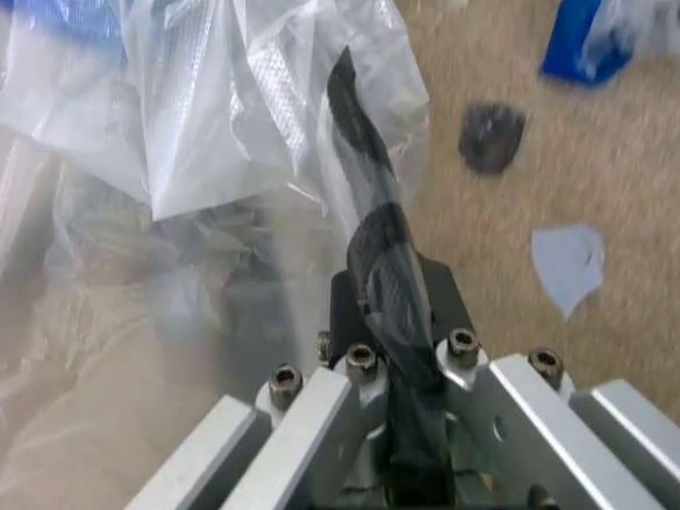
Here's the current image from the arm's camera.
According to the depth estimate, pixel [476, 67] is 15.5 in from the camera.
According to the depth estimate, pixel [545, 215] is 13.1 in from the camera.
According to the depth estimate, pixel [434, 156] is 15.2 in from the camera.
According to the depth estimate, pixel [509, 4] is 15.7 in from the camera.
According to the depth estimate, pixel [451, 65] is 15.9 in from the camera.
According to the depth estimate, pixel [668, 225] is 11.7 in from the camera.
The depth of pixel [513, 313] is 12.7 in.
